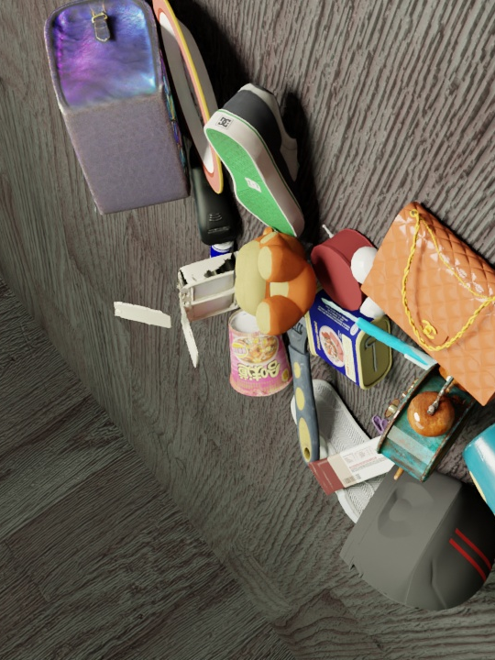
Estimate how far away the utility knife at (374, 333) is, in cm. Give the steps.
Edges: (322, 300), (433, 366)
Actual size across the line of sight ≈ 14.4 cm
Apparent size = √((433 - 322)² + (366 - 300)²) = 129 px
Focal length ≈ 840 px
Depth = focal length × actual size / apparent size = 840 × 14.4 / 129 = 93.8 cm
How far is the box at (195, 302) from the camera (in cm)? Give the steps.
Edges: (115, 315), (234, 254)
Actual size across the line of sight ≈ 19.0 cm
Apparent size = √((234 - 115)² + (315 - 254)²) = 134 px
Depth = focal length × actual size / apparent size = 840 × 19.0 / 134 = 119.1 cm
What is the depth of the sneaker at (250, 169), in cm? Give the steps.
Edges: (232, 97), (298, 237)
Actual size across the line of sight ≈ 17.0 cm
Apparent size = √((298 - 232)² + (237 - 97)²) = 155 px
Depth = focal length × actual size / apparent size = 840 × 17.0 / 155 = 92.1 cm
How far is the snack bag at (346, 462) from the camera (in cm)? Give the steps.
Edges: (320, 485), (388, 459)
Actual size across the line of sight ≈ 10.0 cm
Apparent size = √((388 - 320)² + (485 - 459)²) = 73 px
Depth = focal length × actual size / apparent size = 840 × 10.0 / 73 = 115.1 cm
